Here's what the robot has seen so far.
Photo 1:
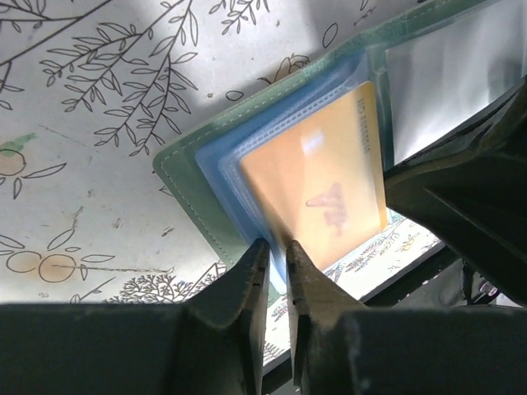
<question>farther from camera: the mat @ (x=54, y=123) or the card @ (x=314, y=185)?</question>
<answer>The card</answer>
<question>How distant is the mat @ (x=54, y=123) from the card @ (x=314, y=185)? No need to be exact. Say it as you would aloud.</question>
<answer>Nine centimetres</answer>
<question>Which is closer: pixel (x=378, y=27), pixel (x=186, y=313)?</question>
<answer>Pixel (x=186, y=313)</answer>
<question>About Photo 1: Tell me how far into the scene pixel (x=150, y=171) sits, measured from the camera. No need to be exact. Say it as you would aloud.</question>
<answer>Twelve centimetres</answer>
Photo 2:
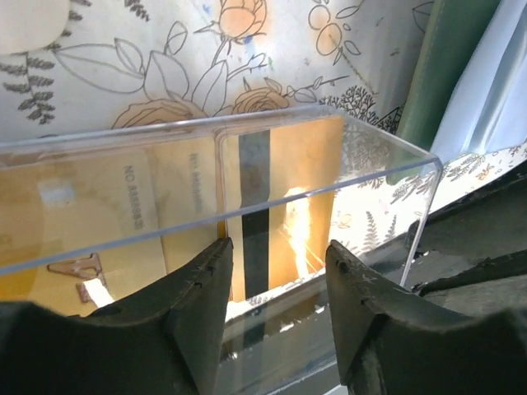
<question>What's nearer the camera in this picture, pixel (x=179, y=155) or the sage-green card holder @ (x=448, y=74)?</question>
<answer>Pixel (x=179, y=155)</answer>
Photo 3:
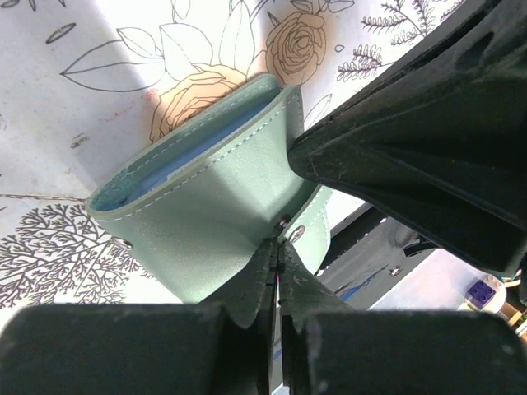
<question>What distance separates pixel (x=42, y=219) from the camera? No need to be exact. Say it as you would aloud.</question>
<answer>Eleven centimetres</answer>
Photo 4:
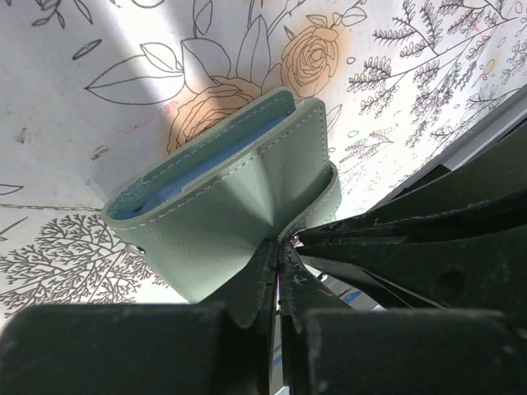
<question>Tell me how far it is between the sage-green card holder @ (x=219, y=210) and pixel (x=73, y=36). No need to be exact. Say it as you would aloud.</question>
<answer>Six centimetres</answer>
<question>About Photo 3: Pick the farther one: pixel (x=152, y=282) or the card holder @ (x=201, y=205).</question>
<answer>Pixel (x=152, y=282)</answer>
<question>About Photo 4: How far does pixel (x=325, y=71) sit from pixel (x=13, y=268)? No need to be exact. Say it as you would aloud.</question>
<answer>Twelve centimetres</answer>
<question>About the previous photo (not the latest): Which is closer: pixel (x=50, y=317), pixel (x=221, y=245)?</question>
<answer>Pixel (x=50, y=317)</answer>
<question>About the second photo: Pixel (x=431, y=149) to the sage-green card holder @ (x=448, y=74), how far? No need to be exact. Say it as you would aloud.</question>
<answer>Four centimetres</answer>
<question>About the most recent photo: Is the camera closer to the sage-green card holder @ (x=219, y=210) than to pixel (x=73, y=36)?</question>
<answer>Nope</answer>
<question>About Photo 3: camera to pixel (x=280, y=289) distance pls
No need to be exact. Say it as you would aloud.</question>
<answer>Nine centimetres</answer>
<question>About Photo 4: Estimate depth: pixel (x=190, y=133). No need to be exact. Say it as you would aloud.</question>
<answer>Twelve centimetres</answer>
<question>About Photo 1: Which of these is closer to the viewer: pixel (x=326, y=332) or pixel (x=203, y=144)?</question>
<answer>Pixel (x=326, y=332)</answer>
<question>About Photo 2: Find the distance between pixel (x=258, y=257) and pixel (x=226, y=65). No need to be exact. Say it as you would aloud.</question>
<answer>Eight centimetres</answer>
